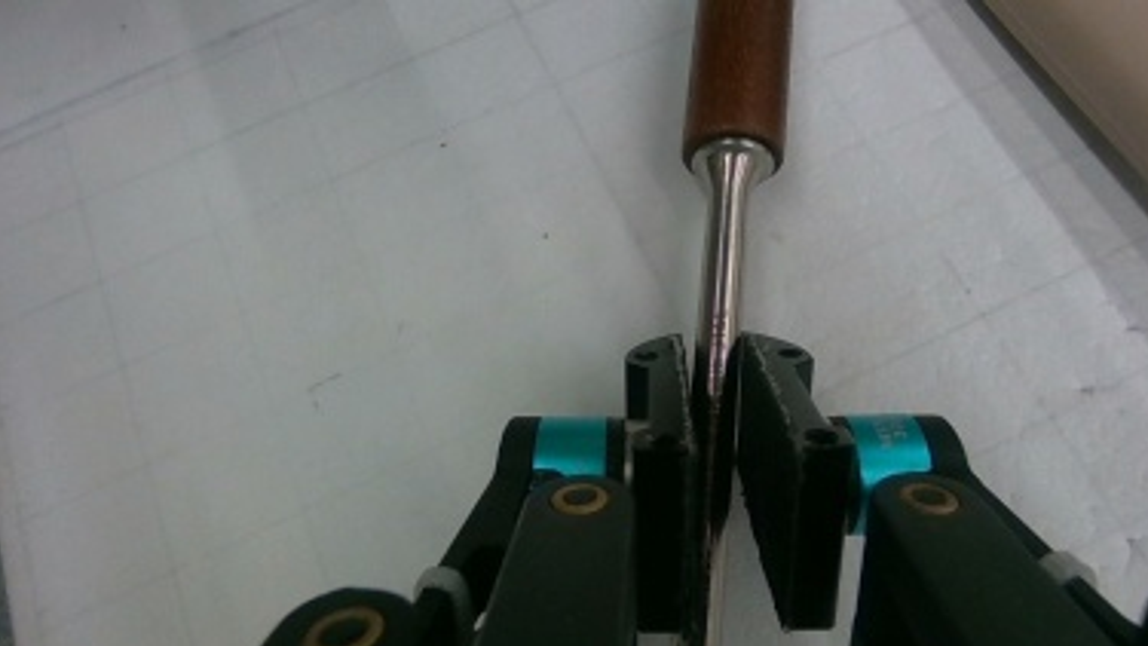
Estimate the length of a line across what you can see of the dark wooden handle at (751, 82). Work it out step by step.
Real span ≈ 1.4 cm
Opposite edges: (690, 79), (788, 85)
Span in pixels = sqrt((788 - 690)^2 + (85 - 79)^2) = 98 px
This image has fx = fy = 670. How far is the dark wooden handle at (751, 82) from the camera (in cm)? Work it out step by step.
Depth = focal length * real span / span in pixels = 670 * 1.4 / 98 = 9.6 cm
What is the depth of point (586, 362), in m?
0.118
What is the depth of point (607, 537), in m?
0.061
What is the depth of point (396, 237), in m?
0.127
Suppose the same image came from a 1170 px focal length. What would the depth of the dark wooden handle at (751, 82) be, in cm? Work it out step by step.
Depth = focal length * real span / span in pixels = 1170 * 1.4 / 98 = 16.7 cm
